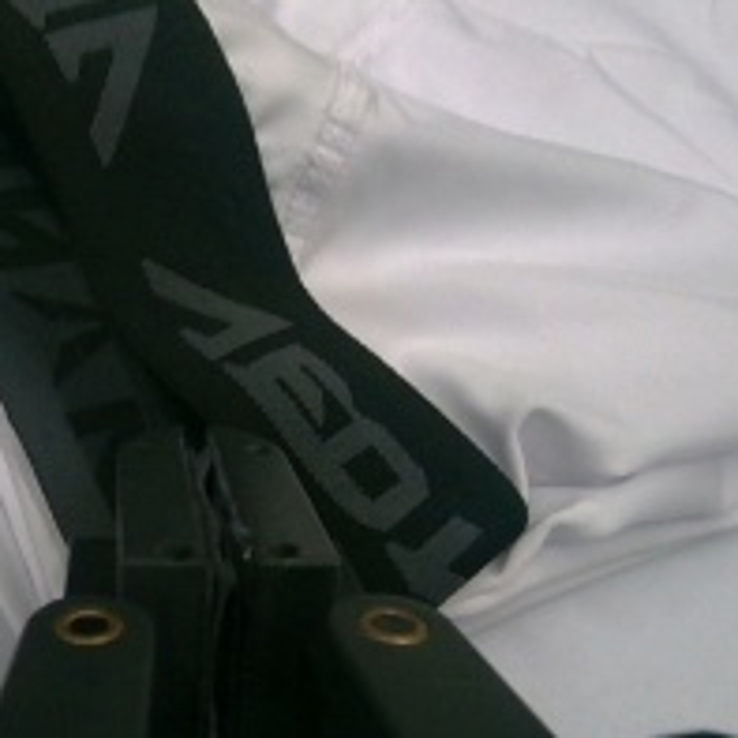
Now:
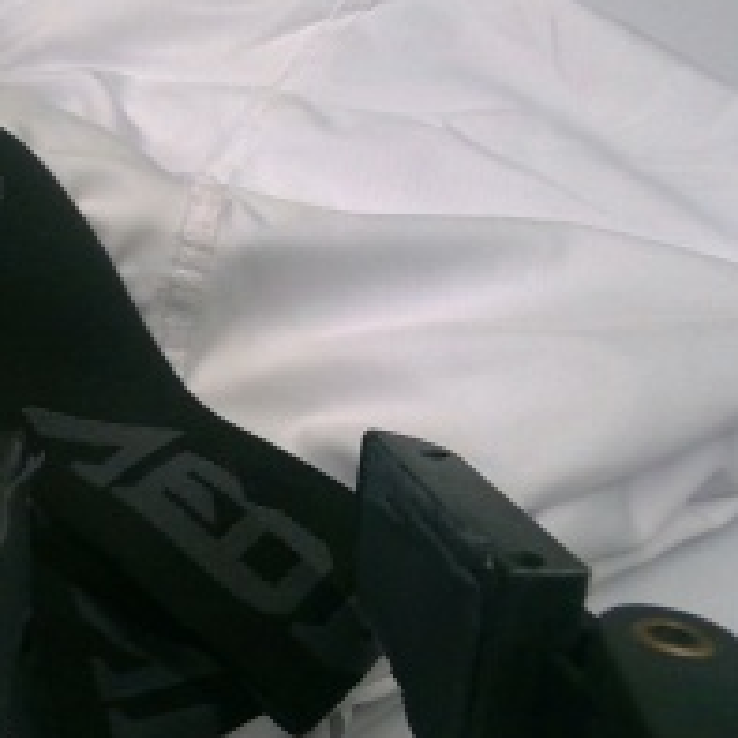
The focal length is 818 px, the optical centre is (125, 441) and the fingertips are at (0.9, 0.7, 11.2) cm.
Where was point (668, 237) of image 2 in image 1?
out of view
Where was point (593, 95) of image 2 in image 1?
out of view
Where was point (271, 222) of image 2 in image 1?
[414, 120]
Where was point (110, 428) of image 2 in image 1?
[223, 303]
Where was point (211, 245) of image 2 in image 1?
[356, 128]
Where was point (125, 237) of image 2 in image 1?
[270, 102]
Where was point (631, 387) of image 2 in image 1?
out of view
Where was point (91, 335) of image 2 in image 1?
[220, 198]
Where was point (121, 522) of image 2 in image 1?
[231, 402]
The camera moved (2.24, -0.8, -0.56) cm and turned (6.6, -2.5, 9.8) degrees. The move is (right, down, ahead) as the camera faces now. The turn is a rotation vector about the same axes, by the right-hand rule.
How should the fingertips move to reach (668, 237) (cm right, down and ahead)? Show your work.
Same point in image 1: out of view, so can't triangulate
Depth ≈ 18.1 cm
Right of the camera ≈ 12.2 cm
Down from the camera ≈ -4.6 cm
Offset = (right, down, depth) − fingertips = (12.2, -4.6, 18.1) − (0.9, 0.7, 11.2) = (11.3, -5.3, 6.9) cm
Between the fingers? no
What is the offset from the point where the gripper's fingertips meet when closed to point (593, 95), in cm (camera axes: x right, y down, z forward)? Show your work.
Same point in image 1: out of view, so can't triangulate
Depth ≈ 20.9 cm
Right of the camera ≈ 12.1 cm
Down from the camera ≈ -9.0 cm
Offset = (right, down, depth) − fingertips = (12.1, -9.0, 20.9) − (0.9, 0.7, 11.2) = (11.2, -9.7, 9.7) cm
Between the fingers? no
